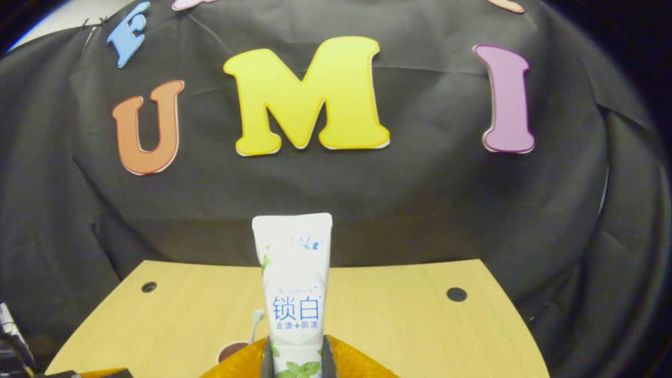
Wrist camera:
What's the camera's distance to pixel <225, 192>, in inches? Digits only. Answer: 23.6
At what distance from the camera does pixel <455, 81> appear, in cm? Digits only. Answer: 46.8
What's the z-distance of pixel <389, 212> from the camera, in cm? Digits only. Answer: 57.4
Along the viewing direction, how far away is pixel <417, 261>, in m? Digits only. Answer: 0.625
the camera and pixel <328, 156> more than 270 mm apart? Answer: Yes.
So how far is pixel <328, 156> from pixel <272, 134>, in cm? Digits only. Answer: 14.6
